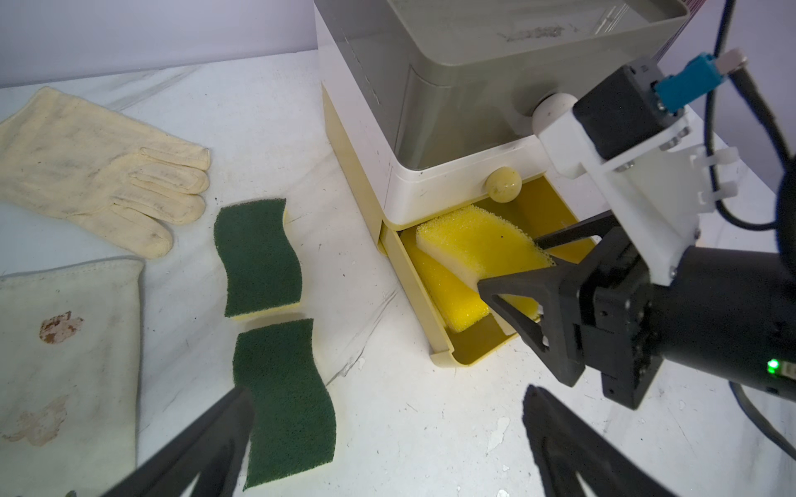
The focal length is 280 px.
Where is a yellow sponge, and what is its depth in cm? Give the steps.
Location: (471, 240)
Edges: (459, 278), (505, 220)
Span in the image = sqrt((505 - 459)**2 + (278 - 220)**2) = 74 px
Real span ~ 6.7 cm
Distance = focal length * real span / span in the image = 280 * 6.7 / 74 = 25.4 cm
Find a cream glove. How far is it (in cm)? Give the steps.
Location: (89, 168)
Edges: (78, 225), (122, 115)
Span in the image = sqrt((122 - 78)**2 + (225 - 115)**2) = 118 px
Real span ~ 14.0 cm
Distance = focal length * real span / span in the image = 280 * 14.0 / 118 = 33.2 cm
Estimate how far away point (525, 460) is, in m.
0.26
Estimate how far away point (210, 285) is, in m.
0.29
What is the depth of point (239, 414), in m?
0.09
